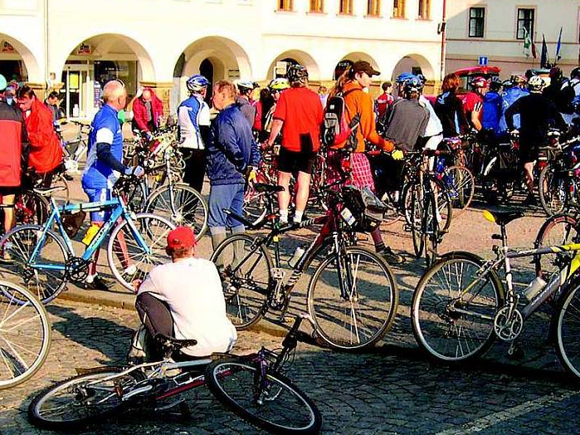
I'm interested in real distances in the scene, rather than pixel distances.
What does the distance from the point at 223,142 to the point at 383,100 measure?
442 inches

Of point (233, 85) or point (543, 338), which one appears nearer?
point (543, 338)

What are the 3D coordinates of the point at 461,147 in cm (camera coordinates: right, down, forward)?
(240, -98, 1770)

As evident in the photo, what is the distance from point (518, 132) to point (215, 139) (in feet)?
25.0

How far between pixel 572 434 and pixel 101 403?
272 centimetres

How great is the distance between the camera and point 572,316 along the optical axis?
826 centimetres

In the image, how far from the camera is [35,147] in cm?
1346

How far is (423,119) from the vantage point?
14.2m

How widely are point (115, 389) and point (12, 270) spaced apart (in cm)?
360

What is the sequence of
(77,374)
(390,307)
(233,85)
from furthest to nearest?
(233,85)
(390,307)
(77,374)

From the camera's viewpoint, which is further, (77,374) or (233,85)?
(233,85)

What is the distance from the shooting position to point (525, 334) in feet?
31.4

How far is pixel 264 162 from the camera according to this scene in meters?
16.4

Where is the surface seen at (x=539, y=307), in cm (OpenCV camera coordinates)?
(176, 63, 890)

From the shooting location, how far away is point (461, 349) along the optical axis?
885 cm

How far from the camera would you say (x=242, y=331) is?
9998 millimetres

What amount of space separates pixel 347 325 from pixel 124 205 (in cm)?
241

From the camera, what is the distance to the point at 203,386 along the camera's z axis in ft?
25.4

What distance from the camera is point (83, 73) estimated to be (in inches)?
1757

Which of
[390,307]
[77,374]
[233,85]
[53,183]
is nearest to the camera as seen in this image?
[77,374]

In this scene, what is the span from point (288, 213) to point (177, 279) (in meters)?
6.40

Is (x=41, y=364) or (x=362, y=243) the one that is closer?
(x=41, y=364)

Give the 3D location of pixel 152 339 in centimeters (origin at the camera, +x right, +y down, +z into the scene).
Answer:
(-84, 74, 771)
